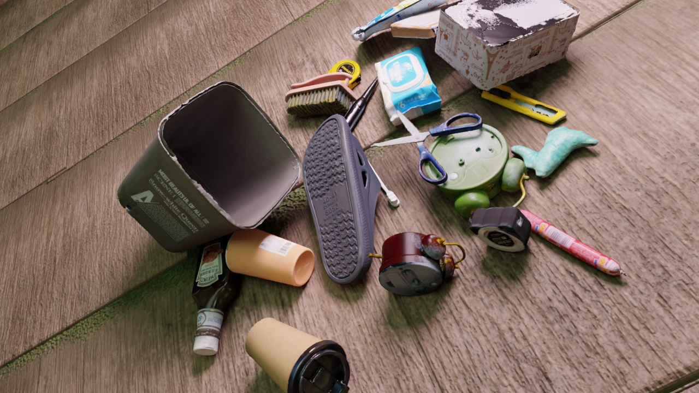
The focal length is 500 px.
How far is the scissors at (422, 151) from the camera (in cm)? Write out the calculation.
Opposite edges: (472, 113), (427, 181)
Real span across the line of sight ≈ 12.0 cm
Span in the image = √((472 - 427)² + (181 - 113)²) = 82 px
Depth = focal length · real span / span in the image = 500 · 12.0 / 82 = 73.2 cm
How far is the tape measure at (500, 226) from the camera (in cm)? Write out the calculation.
Opposite edges: (470, 229), (531, 229)
Real span across the line of sight ≈ 7.8 cm
Span in the image = 531 - 470 = 61 px
Depth = focal length · real span / span in the image = 500 · 7.8 / 61 = 63.9 cm
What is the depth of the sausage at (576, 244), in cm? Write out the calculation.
Opposite edges: (525, 216), (624, 273)
Real span across the line of sight ≈ 14.2 cm
Span in the image = √((624 - 525)² + (273 - 216)²) = 114 px
Depth = focal length · real span / span in the image = 500 · 14.2 / 114 = 62.3 cm
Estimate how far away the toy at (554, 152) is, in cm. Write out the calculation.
Opposite edges: (527, 168), (596, 138)
Real span across the line of sight ≈ 10.4 cm
Span in the image = √((596 - 527)² + (168 - 138)²) = 75 px
Depth = focal length · real span / span in the image = 500 · 10.4 / 75 = 69.3 cm
